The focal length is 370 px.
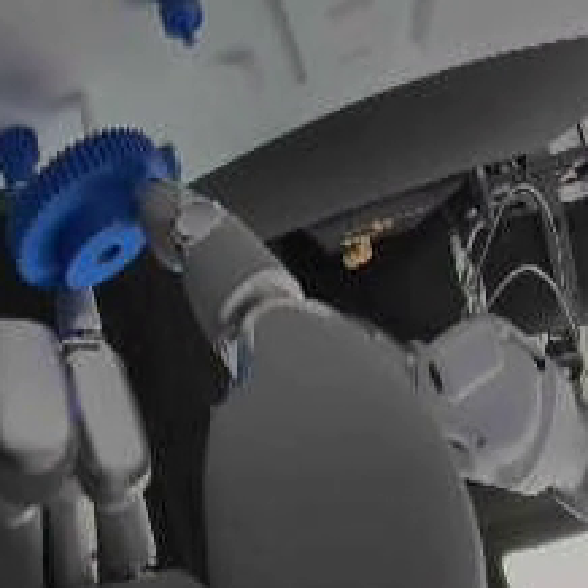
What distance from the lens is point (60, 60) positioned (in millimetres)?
107

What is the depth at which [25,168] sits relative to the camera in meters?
0.127

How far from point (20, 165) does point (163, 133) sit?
0.086 meters

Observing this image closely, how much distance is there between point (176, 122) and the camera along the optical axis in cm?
19.1

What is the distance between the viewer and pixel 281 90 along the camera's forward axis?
20.5 cm

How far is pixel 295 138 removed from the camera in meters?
0.297

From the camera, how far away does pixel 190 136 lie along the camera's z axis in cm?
21.3

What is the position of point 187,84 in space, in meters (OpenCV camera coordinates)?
(-0.045, -0.082, 0.163)

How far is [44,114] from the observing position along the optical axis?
0.417 ft

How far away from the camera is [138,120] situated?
170mm

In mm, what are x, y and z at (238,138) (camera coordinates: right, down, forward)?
(-34, -85, 245)

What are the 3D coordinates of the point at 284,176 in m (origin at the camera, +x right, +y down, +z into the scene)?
(-0.006, -0.096, 0.379)

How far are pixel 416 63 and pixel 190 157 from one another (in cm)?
15.4

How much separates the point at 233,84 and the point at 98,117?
0.069 m

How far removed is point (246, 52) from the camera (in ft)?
0.524

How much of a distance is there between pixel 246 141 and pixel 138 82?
4.51 inches
